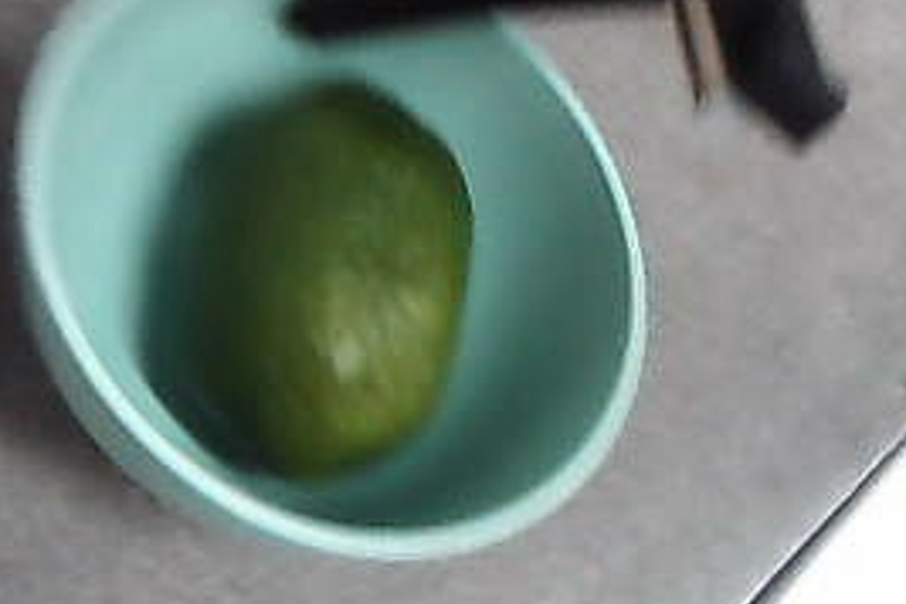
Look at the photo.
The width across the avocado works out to 5.2 centimetres.
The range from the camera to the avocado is 29.5 centimetres.
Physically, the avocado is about 7.6 centimetres in length.
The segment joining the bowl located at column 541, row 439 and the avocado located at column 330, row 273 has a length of 5.6 centimetres.
